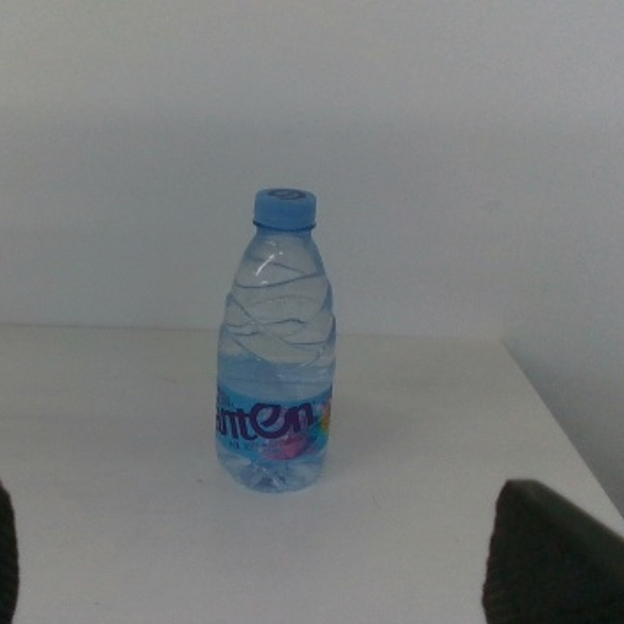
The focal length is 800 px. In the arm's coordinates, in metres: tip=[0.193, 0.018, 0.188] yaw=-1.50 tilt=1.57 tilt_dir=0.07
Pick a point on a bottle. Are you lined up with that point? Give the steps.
Bottle: pixel (276, 329)
Spot straight below the gripper: below the picture
Offset right in the picture ~ 0.026 m
Offset up in the picture ~ 0.299 m
Picture right, in the arm's axes = (cos(yaw), sin(yaw)) = (cos(-1.50), sin(-1.50)) = (0.071, -0.997)
Picture up, in the arm's axes = (-sin(yaw), cos(yaw)) = (0.997, 0.071)
Move = offset right * picture right + offset up * picture up = 0.026 * (0.071, -0.997) + 0.299 * (0.997, 0.071) = (0.300, -0.005) m
New position = tip + move = (0.193, 0.018) + (0.300, -0.005) = (0.493, 0.013) m
Distance to move = sqrt(0.300**2 + (-0.005)**2) = 0.300 m
Lined up (within 0.02 m)? 0.300 >= 0.02, so no
